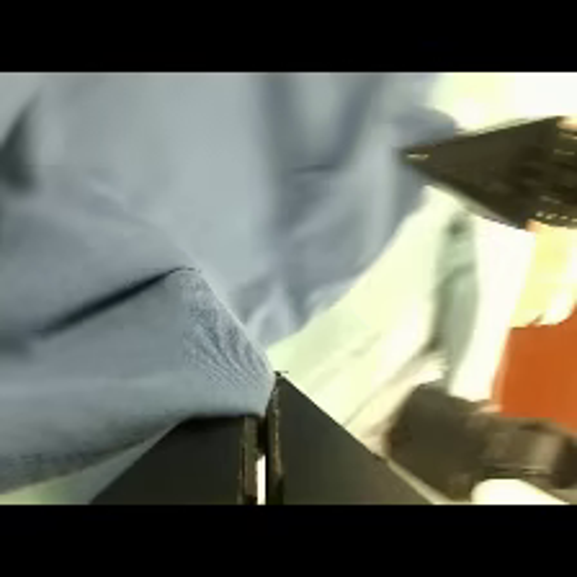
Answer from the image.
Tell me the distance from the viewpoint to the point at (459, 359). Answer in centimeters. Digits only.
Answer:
65.9
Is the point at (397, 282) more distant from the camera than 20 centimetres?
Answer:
yes
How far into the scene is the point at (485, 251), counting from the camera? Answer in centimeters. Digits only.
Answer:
61.9
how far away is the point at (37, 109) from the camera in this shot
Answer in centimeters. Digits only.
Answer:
21.8
